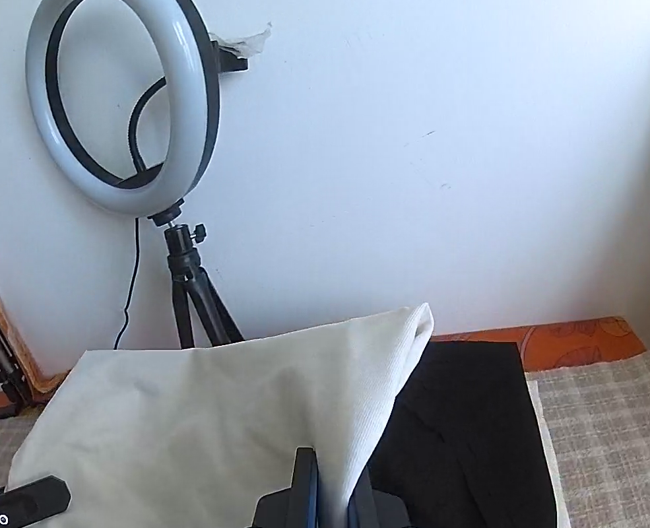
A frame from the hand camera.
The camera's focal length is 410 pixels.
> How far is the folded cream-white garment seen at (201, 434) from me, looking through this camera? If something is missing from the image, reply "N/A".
16 centimeters
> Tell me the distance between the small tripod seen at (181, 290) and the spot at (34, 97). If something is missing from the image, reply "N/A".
27 centimeters
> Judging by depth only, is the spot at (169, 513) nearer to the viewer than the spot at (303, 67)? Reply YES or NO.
YES
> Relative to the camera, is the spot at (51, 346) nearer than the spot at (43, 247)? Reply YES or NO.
NO
